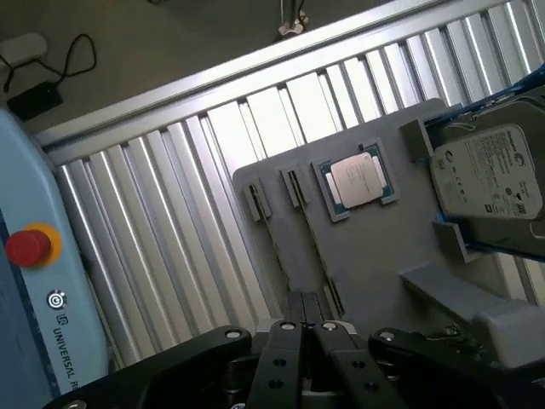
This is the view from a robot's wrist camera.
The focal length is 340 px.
**Does the photo show a red button? Return a boolean.**
true

**how far is the point at <370, 382> from the point at <203, 36> in real life
Give it in cm.**
about 128.8 cm

**Along the viewing direction, how far away is the grey holder at <367, 255>, in cm?**
about 31.2 cm

**From where this photo was taken, how far away is the point at <106, 25>, in cm?**
about 117.1 cm

